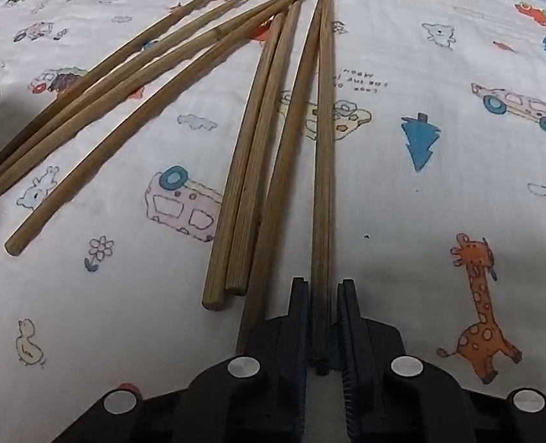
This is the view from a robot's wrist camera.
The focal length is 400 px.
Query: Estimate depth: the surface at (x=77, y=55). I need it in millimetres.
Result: 237 mm.
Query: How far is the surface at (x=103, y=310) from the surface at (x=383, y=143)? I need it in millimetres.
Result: 130 mm.
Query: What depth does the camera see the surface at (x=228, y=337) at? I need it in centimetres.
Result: 12.5 cm.
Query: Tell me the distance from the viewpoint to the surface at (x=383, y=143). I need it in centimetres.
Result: 16.2 cm.
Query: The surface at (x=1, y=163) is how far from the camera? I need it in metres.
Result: 0.181 m.
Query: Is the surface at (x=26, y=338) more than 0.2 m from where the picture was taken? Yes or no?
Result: No.
